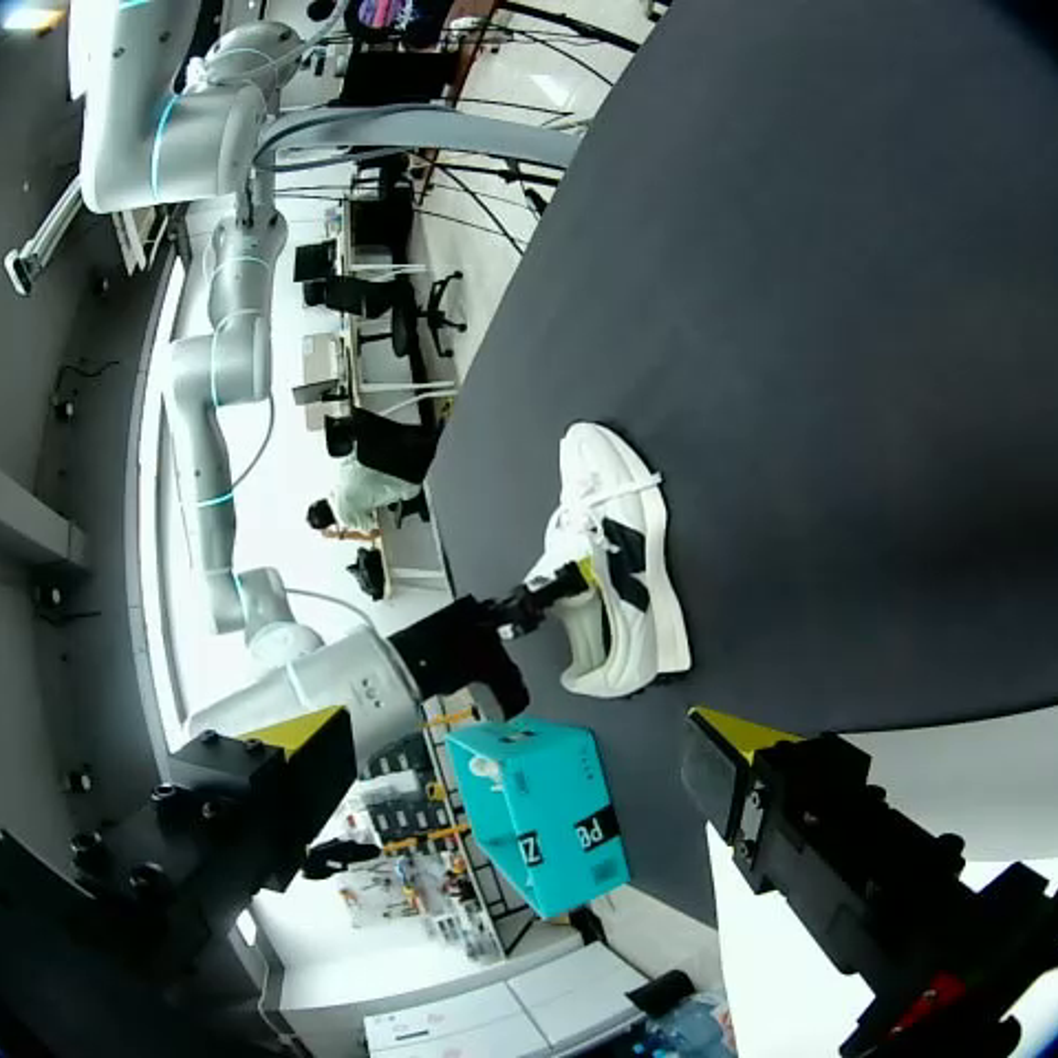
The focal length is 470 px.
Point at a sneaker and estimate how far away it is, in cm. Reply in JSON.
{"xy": [624, 627], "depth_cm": 41.8}
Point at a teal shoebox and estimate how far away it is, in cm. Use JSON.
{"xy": [536, 799], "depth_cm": 59.3}
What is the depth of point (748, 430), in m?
0.335
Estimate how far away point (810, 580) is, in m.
0.302
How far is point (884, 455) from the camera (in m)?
0.229
